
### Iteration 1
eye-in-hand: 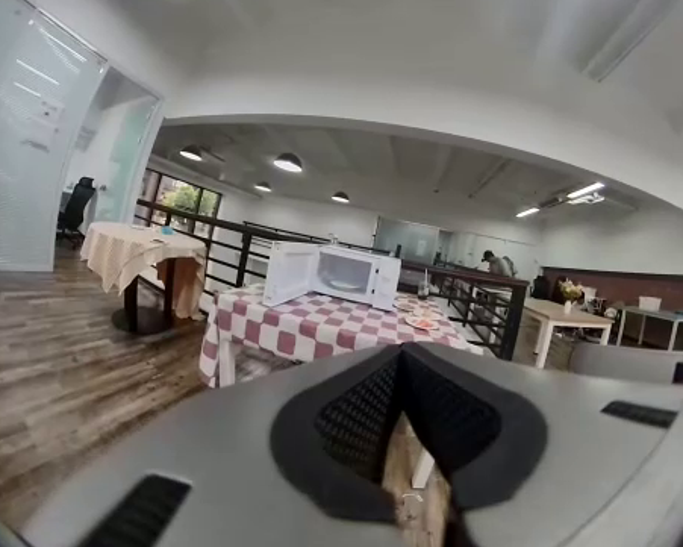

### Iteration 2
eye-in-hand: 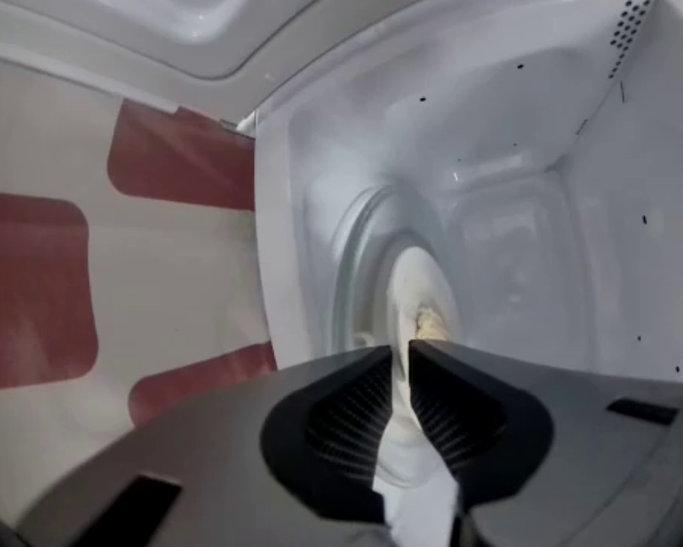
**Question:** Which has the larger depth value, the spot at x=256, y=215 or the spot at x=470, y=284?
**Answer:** I think the spot at x=470, y=284.

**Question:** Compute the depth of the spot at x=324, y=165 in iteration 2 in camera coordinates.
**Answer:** It's roughly 0.11 m from the lens.

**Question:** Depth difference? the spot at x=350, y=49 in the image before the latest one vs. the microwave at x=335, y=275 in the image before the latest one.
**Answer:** Around 0.46 m, I think.

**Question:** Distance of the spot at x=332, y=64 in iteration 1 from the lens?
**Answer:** It's 1.76 m away.

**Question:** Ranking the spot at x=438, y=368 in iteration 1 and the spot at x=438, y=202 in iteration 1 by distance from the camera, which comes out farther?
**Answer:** The spot at x=438, y=202 in iteration 1 is farther.

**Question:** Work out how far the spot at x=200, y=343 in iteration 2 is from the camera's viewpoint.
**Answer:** It's about 0.10 m away.

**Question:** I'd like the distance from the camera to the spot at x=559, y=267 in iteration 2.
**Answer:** About 0.20 m.

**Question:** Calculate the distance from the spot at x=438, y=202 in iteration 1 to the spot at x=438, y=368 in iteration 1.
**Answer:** Straight line: 5.48 m.

